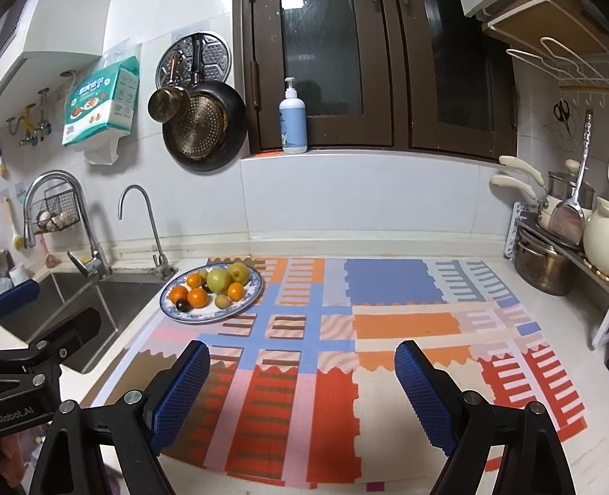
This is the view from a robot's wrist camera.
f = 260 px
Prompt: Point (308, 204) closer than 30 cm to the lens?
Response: Nope.

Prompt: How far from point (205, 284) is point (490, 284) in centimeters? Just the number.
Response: 62.0

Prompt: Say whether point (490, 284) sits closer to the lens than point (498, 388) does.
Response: Nope.

